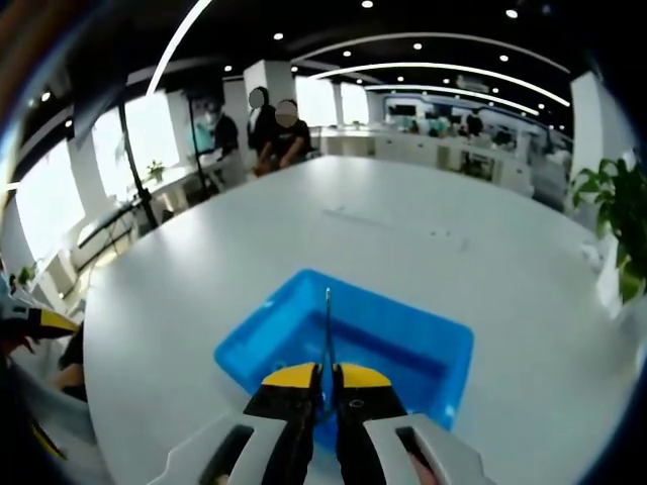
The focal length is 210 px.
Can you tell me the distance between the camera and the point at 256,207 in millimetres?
514

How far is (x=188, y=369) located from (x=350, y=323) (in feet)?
0.60

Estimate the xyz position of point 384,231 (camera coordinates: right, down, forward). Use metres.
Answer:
(0.101, -0.046, 0.361)

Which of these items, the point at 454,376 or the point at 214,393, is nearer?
the point at 454,376

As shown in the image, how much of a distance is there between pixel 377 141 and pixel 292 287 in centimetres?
259.3

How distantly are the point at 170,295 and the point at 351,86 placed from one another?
6082mm

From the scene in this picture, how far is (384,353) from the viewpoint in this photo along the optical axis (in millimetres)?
182

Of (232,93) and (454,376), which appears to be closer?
(454,376)

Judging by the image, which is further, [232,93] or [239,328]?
[232,93]

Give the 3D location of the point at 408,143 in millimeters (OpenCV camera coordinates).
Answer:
(928, -1287, 2031)

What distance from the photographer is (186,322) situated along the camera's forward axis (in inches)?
8.87

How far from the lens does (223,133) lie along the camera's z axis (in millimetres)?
1663

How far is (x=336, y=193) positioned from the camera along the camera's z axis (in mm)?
536

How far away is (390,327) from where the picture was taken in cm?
17.6

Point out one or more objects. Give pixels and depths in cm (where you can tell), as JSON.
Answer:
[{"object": "blue container", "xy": [404, 349], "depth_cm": 17.6}, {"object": "tweezers", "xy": [328, 324]}]

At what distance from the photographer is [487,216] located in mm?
393

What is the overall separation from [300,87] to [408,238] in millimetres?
4841

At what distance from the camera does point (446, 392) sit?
11.1 centimetres
